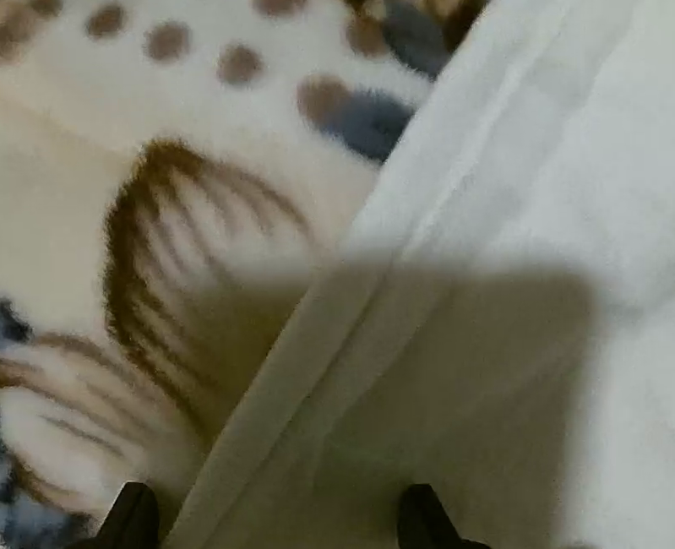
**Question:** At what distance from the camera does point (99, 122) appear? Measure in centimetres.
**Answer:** Approximately 10.9 cm

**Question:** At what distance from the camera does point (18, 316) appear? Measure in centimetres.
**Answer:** Approximately 11.3 cm

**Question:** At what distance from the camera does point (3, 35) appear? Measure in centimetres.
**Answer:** Approximately 10.8 cm

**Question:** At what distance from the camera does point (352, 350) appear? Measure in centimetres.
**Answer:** Approximately 10.5 cm

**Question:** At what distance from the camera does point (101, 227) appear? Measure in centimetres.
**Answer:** Approximately 11.0 cm

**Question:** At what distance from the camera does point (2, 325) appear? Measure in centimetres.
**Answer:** Approximately 11.4 cm

